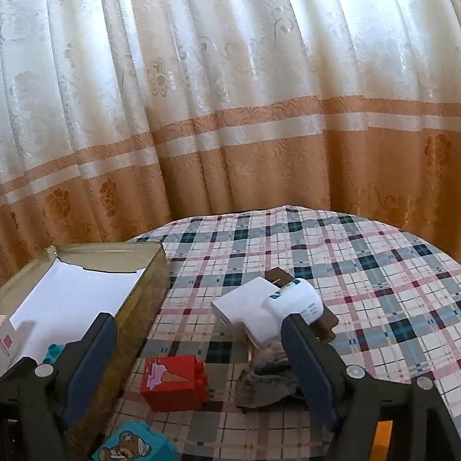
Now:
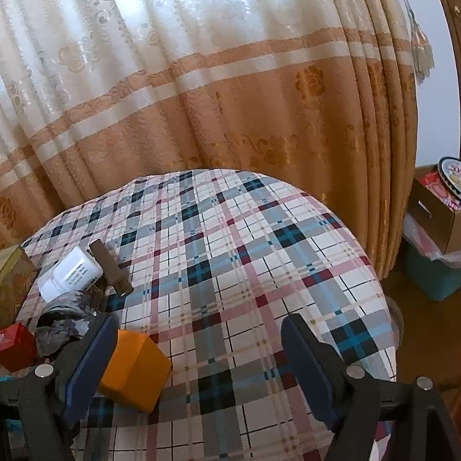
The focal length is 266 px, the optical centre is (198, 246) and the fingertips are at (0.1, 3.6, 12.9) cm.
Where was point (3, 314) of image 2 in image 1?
[137, 329]
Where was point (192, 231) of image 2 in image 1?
[379, 284]
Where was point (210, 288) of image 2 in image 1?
[419, 348]
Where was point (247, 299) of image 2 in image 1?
[451, 361]
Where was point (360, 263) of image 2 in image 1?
out of view
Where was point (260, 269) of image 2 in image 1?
[454, 336]
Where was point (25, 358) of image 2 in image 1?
[196, 402]
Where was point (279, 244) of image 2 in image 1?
out of view
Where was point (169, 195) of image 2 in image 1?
[336, 236]
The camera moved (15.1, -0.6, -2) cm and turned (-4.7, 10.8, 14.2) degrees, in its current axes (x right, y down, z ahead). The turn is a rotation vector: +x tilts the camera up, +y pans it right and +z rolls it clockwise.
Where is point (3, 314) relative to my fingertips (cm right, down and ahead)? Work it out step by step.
Same point in image 1: (137, 329)
Lens distortion: too large to triangulate
Depth by eye ~ 24.5 cm
Right of the camera ~ -23.1 cm
Down from the camera ~ 8.2 cm
Offset = (right, down, depth) - fingertips = (-23.1, 8.2, 24.5) - (0.1, 3.6, 12.9) = (-23.2, 4.6, 11.6) cm
If I closed now, would that point be between the fingertips? no
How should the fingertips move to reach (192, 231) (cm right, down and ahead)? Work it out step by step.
Same point in image 1: (379, 284)
Lens distortion: too large to triangulate
Depth by eye ~ 27.8 cm
Right of the camera = (x - centre x) * depth / focal length = (192 - 198) * 27.8 / 266 = -0.6 cm
Down from the camera = (y - centre y) * depth / focal length = (231 - 246) * 27.8 / 266 = -1.6 cm
Offset = (right, down, depth) - fingertips = (-0.6, -1.6, 27.8) - (0.1, 3.6, 12.9) = (-0.7, -5.2, 14.9) cm
If I closed now, would that point be between the fingertips? no
